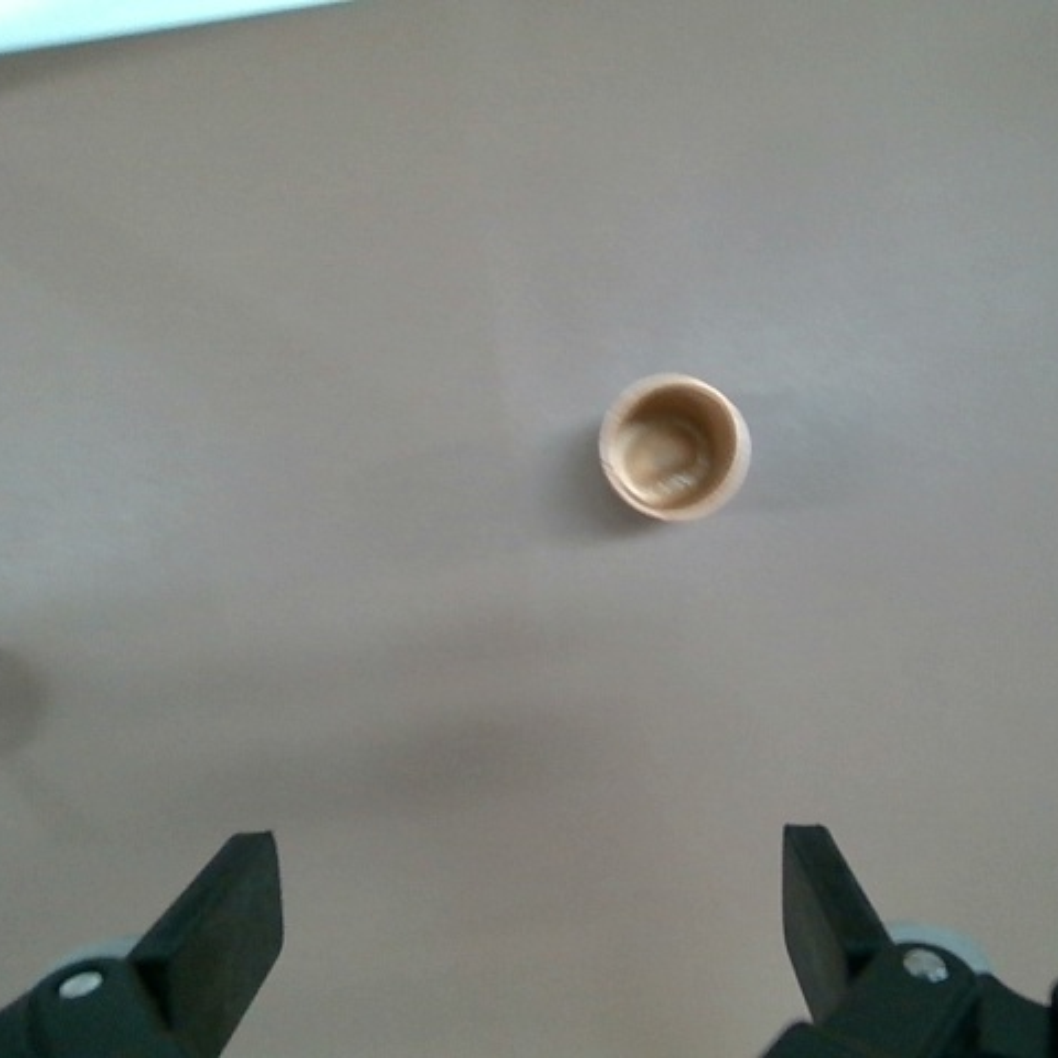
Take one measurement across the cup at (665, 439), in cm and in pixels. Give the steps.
Physical size ≈ 8.4 cm
Opposite edges: (621, 395), (727, 501)
Apparent size = √((727 − 621)² + (501 − 395)²) = 150 px
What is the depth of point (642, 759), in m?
0.619
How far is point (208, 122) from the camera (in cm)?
60.2
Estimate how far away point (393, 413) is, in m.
0.610
